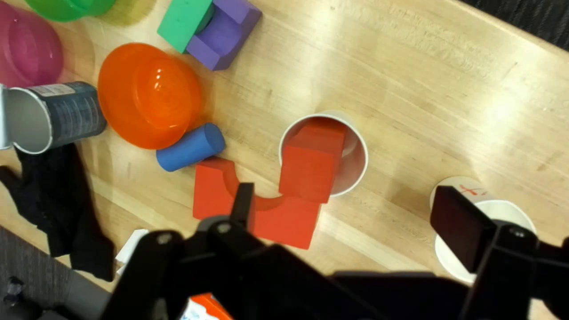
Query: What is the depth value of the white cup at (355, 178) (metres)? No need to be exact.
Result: About 0.30 metres.
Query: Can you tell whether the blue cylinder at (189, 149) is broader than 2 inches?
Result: No.
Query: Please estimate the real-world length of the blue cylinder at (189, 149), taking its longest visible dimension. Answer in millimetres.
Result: About 82 millimetres.
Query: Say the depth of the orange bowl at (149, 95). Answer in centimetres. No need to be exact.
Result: About 41 centimetres.
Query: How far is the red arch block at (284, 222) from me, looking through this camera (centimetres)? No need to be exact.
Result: About 38 centimetres.
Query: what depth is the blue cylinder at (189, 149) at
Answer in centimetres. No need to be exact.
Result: About 38 centimetres.
